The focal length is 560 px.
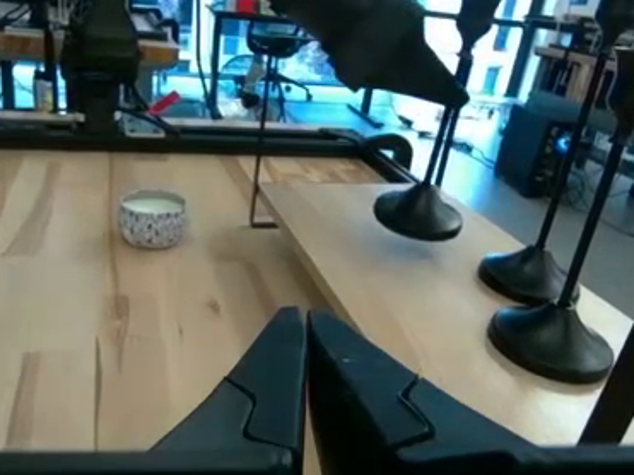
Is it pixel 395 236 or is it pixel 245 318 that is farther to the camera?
pixel 395 236

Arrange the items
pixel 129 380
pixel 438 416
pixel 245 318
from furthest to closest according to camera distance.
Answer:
pixel 245 318 > pixel 129 380 > pixel 438 416

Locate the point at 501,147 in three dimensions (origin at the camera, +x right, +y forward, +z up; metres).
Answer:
(1.244, 3.919, 0.609)

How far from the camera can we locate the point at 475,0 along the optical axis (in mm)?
392

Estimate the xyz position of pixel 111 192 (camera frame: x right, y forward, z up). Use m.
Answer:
(-0.220, 0.579, 0.049)

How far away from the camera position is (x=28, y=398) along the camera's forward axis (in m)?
0.295

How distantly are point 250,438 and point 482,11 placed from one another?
0.396 m

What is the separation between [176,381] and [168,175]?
0.373m

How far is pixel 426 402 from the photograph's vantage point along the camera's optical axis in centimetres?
7.0

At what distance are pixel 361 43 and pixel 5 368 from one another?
28.0 cm

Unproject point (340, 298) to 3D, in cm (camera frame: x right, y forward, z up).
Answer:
(1.5, 36.3, -3.9)

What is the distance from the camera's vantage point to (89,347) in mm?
345

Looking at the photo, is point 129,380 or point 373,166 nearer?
point 129,380

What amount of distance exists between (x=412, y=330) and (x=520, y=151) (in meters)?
3.670

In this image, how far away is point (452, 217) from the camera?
47.0 cm

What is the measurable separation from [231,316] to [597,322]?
0.812 feet

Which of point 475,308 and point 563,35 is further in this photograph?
point 563,35

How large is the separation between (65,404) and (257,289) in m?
0.180

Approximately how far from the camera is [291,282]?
1.520ft

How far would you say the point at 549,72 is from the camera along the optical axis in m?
4.249

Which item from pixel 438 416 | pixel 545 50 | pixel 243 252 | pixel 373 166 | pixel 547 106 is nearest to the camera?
pixel 438 416

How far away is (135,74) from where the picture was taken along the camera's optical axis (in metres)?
0.682

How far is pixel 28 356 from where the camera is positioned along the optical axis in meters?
0.327
